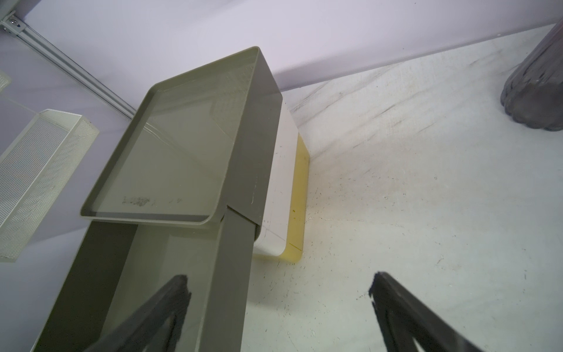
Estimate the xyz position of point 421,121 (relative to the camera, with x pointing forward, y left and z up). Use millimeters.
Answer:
(337, -245, 81)

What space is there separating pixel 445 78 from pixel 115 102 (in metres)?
0.937

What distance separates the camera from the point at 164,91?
0.297m

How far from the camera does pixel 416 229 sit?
0.272 metres

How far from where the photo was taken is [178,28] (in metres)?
0.458

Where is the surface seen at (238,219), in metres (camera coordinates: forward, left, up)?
(0.168, 0.034, -0.038)

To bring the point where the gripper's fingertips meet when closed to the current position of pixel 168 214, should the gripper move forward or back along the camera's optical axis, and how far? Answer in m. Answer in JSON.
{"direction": "forward", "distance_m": 0.079}

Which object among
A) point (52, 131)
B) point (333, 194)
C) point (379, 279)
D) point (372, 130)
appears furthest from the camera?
point (52, 131)

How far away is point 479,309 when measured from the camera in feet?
0.714

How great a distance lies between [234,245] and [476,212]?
1.007 ft

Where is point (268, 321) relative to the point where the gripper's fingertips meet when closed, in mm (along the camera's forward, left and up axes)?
(199, 15, -158)

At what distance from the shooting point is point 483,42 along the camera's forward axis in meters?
0.355

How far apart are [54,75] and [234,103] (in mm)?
725

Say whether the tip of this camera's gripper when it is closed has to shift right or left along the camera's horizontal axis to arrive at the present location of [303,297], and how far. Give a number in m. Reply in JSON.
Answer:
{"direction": "right", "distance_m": 0.037}

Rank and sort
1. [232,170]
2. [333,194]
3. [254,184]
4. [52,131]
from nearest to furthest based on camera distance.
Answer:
[232,170] → [254,184] → [333,194] → [52,131]

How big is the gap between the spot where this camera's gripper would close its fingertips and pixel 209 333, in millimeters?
81

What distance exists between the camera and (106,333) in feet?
0.737

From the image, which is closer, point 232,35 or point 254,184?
point 254,184

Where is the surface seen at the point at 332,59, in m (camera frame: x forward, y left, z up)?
(0.457, -0.125, 0.244)

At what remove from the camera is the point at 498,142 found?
279 mm

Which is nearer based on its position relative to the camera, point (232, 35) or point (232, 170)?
point (232, 170)

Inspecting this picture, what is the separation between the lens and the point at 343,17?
38.7 centimetres

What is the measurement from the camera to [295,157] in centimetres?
31.2

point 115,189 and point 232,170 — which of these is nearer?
point 232,170

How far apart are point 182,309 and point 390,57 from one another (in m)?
0.537

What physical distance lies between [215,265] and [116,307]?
192 mm

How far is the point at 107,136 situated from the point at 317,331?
824mm
